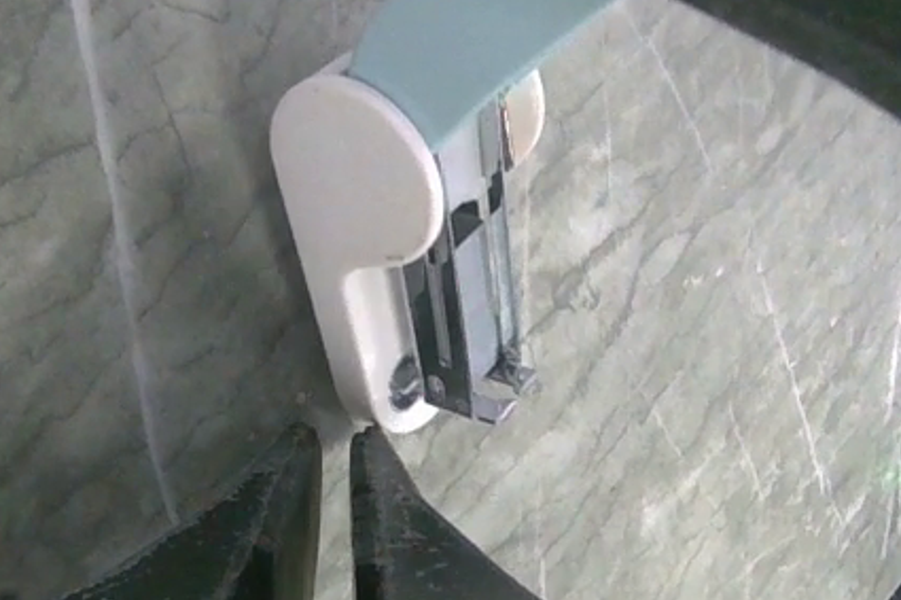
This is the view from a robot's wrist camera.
the silver channel @ (x=473, y=314) left or right of hand: right
